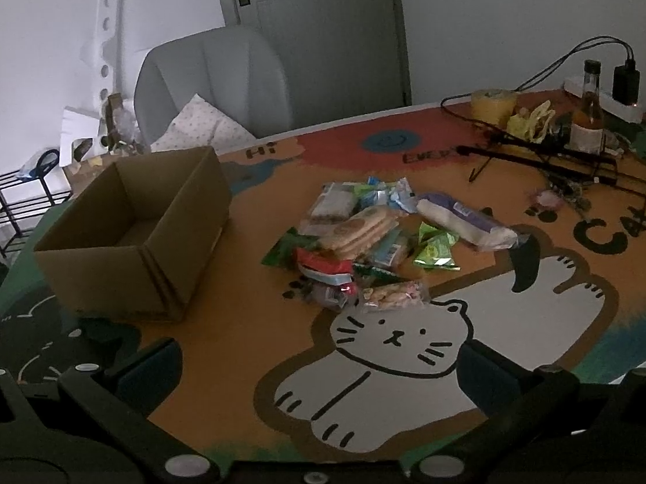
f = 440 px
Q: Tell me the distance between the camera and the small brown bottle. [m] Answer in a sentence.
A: The small brown bottle sits 0.50 meters from the camera.
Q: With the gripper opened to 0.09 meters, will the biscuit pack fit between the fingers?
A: yes
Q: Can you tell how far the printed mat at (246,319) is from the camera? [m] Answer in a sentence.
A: The z-distance from the camera to the printed mat is 0.40 meters.
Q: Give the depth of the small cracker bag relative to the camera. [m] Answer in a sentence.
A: Looking through the camera, the small cracker bag is about 0.38 meters away.
